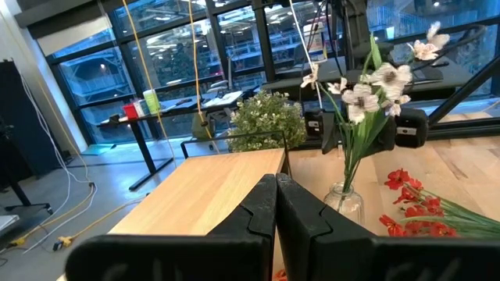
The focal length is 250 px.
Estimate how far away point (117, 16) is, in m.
3.874
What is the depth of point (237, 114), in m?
0.575
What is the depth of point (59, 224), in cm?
260.8
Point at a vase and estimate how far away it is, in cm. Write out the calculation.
Location: (344, 202)
Edges: (329, 188), (364, 210)
Size in pixels = sqrt((364 - 329)**2 + (210 - 188)**2) = 41 px
Actual size ~ 6.7 cm
Distance from the camera = focal length * actual size / size in pixels = 250 * 6.7 / 41 = 40.9 cm
